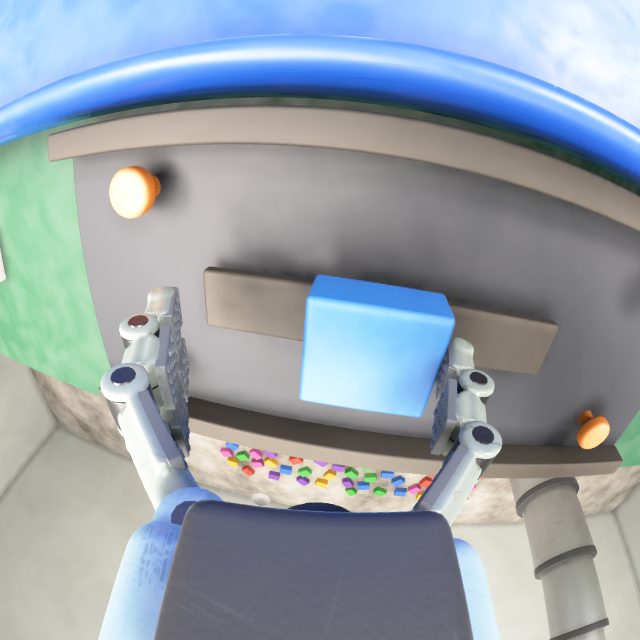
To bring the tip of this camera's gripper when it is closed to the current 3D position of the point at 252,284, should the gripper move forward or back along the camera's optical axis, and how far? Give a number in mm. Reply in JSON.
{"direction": "forward", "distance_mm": 22}

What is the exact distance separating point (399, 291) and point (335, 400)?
5.7 centimetres

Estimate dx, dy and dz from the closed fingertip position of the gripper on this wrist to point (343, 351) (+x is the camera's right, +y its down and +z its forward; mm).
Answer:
(12, 3, -9)

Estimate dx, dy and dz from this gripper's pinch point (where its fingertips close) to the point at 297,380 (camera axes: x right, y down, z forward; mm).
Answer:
(-12, 29, 66)

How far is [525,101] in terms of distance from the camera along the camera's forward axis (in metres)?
0.077

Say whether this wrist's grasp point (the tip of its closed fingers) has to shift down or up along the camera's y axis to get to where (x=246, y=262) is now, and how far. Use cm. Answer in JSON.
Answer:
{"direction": "up", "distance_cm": 4.1}

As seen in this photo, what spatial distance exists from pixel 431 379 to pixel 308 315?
6.0 cm

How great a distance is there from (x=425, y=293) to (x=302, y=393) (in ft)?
0.237

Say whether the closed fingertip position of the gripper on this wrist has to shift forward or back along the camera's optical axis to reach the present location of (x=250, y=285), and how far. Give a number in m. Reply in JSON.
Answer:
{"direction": "forward", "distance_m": 0.022}

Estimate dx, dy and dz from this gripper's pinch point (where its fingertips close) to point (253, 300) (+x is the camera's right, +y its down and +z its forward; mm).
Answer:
(-32, -20, 26)

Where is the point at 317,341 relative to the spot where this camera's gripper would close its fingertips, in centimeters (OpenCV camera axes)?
(0.2, -0.1, -1.0)

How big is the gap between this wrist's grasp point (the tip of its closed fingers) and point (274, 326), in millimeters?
39

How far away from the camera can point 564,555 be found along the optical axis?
0.392 meters

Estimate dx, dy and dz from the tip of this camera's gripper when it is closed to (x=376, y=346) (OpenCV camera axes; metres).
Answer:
(0.026, 0.001, -0.013)

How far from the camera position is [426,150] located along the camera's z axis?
117mm

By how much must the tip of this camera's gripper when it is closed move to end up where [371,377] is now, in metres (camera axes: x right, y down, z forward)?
(0.025, 0.015, -0.005)

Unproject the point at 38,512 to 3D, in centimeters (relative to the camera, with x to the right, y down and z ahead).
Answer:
(-169.3, 115.8, 123.1)

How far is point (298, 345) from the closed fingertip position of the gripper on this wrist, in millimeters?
54

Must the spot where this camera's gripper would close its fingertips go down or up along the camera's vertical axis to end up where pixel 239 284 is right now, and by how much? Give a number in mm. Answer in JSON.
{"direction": "up", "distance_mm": 28}

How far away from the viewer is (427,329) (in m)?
0.126
